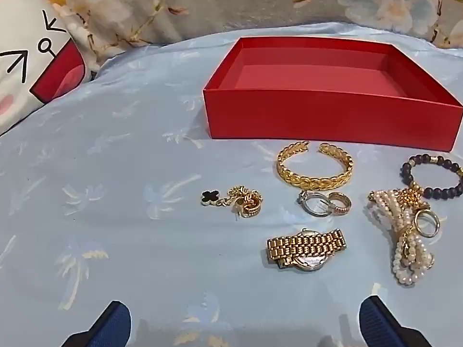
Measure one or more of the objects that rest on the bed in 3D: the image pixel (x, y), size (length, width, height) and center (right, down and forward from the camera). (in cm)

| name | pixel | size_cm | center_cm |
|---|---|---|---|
| pearl bracelet | [403, 208] | [6.9, 5.3, 1.6] | [11.7, 2.9, 15.7] |

